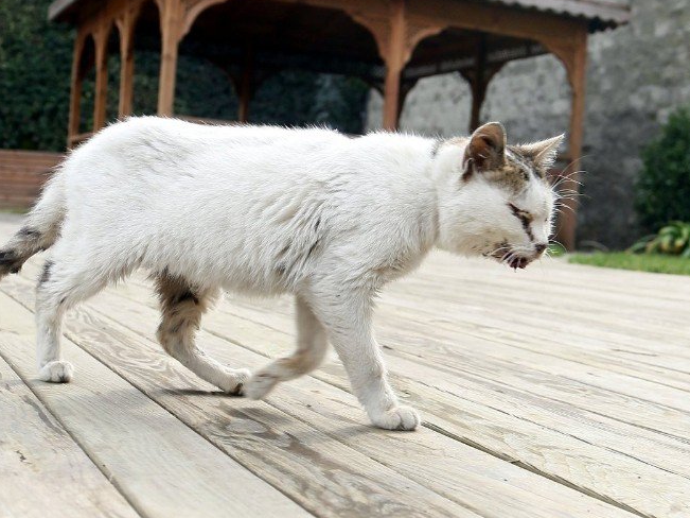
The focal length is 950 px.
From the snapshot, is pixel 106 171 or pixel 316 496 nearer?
pixel 316 496

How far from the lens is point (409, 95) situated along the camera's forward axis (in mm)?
16110

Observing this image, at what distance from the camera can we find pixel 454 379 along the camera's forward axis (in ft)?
8.45

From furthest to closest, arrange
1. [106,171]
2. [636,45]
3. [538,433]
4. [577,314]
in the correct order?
[636,45]
[577,314]
[106,171]
[538,433]

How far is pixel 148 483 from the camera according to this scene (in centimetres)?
151

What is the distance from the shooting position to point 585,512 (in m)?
1.48

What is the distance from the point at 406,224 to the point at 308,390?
569mm

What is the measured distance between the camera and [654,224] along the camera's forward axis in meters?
10.8

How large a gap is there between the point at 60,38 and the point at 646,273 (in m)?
9.38

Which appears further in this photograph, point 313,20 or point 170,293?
point 313,20

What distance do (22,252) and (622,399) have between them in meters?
1.63

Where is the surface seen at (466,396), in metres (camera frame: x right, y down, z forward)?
(0.30, 0.34, 2.36)

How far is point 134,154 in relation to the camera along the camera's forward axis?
2362 mm

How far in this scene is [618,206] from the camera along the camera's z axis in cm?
1195

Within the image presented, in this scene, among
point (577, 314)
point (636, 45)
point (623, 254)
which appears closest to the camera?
point (577, 314)

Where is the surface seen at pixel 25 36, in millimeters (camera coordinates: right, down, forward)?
(-4460, -3104, 13251)

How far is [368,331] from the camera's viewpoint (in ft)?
6.76

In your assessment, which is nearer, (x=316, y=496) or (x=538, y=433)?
(x=316, y=496)

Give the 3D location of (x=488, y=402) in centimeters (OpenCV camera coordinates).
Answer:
(34, 35, 229)

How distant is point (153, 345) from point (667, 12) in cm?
987

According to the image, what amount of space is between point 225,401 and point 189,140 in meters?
0.65

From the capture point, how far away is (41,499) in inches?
54.8

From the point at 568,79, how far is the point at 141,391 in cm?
919
